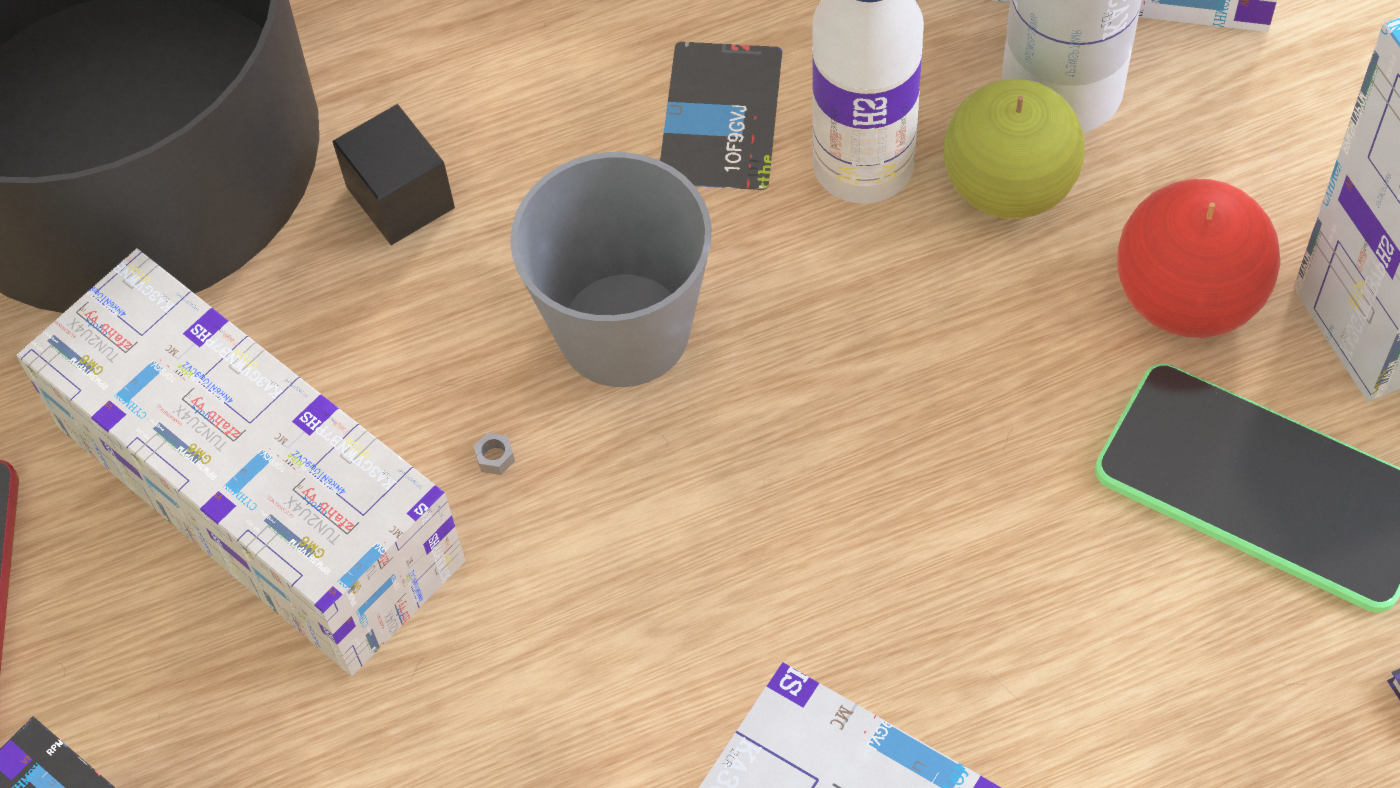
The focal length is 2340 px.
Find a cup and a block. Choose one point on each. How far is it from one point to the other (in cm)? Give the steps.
Cup: at (614, 263), depth ~ 109.6 cm
Block: at (394, 174), depth ~ 109.1 cm
Difference across the image ~ 11.1 cm
Depth difference = 109.6 - 109.1 = 0.5 cm
Straight-line distance = sqrt(difference across the image**2 + depth difference**2) = sqrt(11.1**2 + 0.5**2) = 11.1 cm
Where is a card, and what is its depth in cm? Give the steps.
Location: (722, 114)
Opposite edges: (667, 109), (774, 120)
Apparent span = sqrt((774 - 667)**2 + (120 - 109)**2) = 108 px
Actual span ~ 5.3 cm
Distance = focal length * actual span / apparent span = 2340 * 5.3 / 108 = 114.8 cm
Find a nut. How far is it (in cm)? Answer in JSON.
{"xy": [494, 443], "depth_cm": 106.1}
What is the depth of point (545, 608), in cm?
102.4
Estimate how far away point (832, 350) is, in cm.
108.2
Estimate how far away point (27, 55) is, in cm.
118.2
